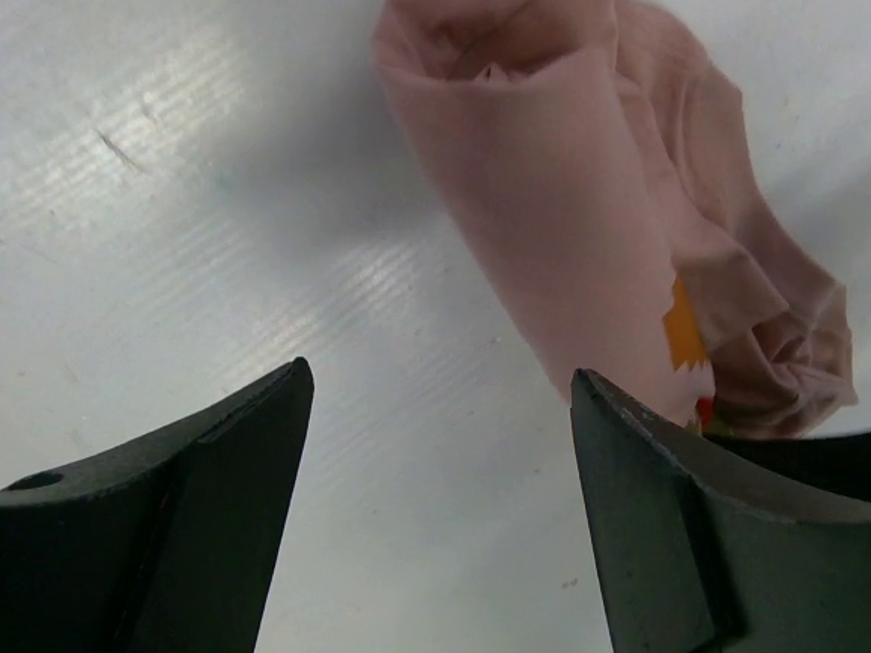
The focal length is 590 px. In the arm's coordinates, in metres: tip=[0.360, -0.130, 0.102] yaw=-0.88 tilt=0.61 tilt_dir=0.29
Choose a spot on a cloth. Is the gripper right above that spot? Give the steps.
Cloth: pixel (570, 121)
Spot straight below the gripper: (388, 282)
Error right in the image ~ 0.039 m
Error up in the image ~ 0.063 m
Image right, in the arm's axes = (cos(yaw), sin(yaw)) = (cos(-0.88), sin(-0.88)) = (0.637, -0.771)
Image up, in the arm's axes = (-sin(yaw), cos(yaw)) = (0.771, 0.637)
Move = error right * image right + error up * image up = 0.039 * (0.637, -0.771) + 0.063 * (0.771, 0.637) = (0.073, 0.010) m
Target = tip + move = (0.360, -0.130) + (0.073, 0.010) = (0.433, -0.120) m
Length of the move = sqrt(0.073**2 + 0.010**2) = 0.074 m
Lined up (within 0.02 m)? 0.074 >= 0.02, so no
